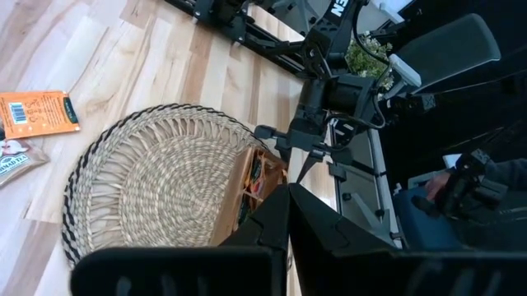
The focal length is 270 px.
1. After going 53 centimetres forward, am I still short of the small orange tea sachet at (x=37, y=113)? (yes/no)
no
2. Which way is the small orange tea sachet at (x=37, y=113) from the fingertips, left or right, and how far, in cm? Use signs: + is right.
-31.2
